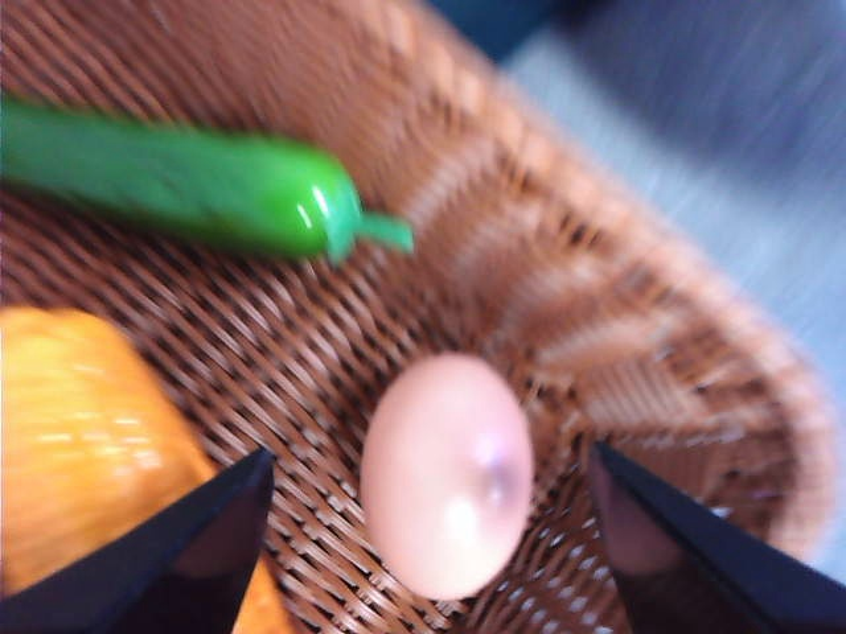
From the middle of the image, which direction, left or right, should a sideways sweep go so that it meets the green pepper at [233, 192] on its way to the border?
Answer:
left
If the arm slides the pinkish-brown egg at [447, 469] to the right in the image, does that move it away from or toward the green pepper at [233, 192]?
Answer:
away from
